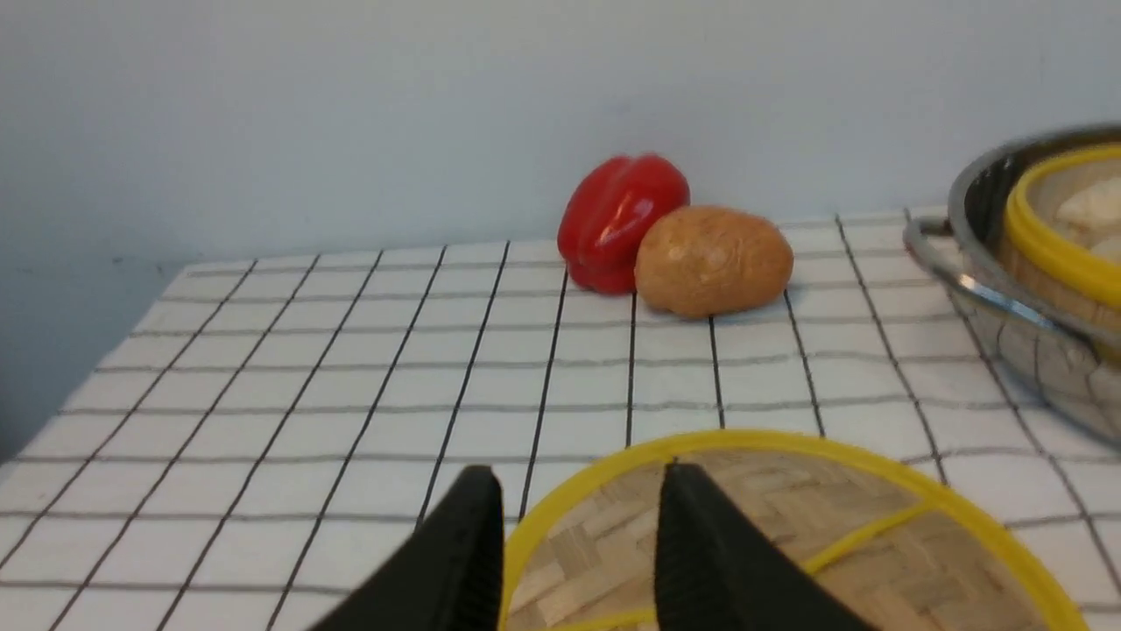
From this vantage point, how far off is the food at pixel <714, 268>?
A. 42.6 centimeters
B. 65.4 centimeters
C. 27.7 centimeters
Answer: A
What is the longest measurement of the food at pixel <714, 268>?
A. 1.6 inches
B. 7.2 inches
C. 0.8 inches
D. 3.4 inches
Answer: D
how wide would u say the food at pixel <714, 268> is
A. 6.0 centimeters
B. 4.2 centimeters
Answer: A
